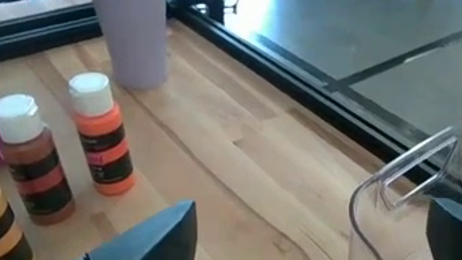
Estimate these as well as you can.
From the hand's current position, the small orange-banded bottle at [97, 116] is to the left.
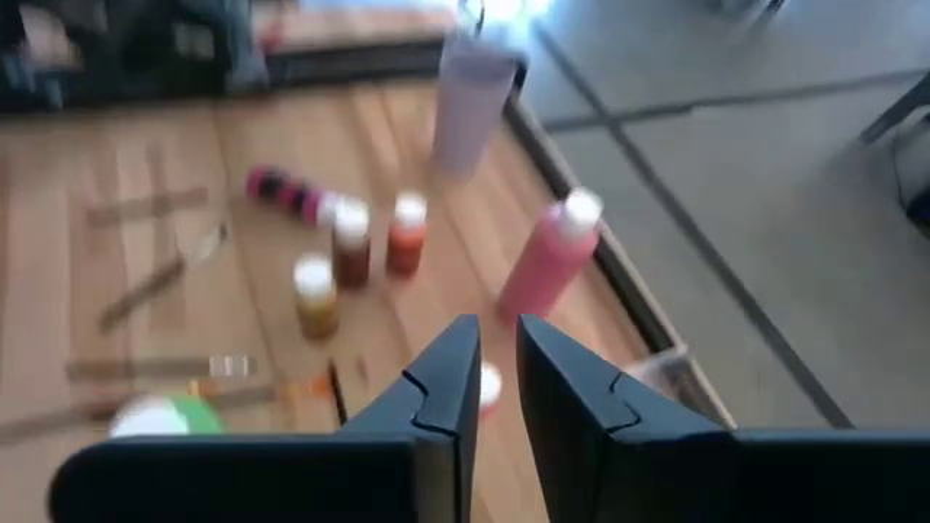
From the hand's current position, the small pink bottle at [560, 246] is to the right.
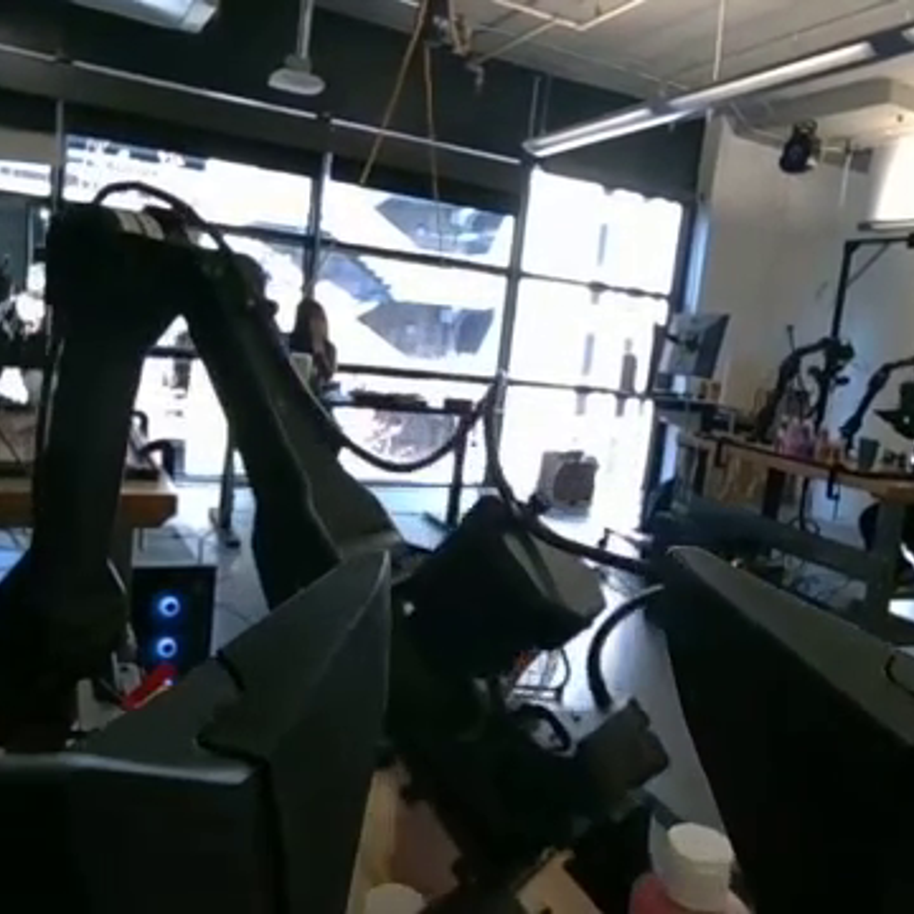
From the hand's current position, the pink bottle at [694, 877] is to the right.
